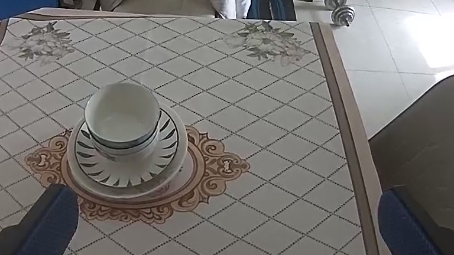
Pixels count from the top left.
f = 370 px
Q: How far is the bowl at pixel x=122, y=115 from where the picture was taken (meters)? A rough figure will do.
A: That's 0.54 m.
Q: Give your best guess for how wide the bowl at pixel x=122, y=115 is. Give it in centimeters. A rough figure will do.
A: I'd put it at 12 cm.
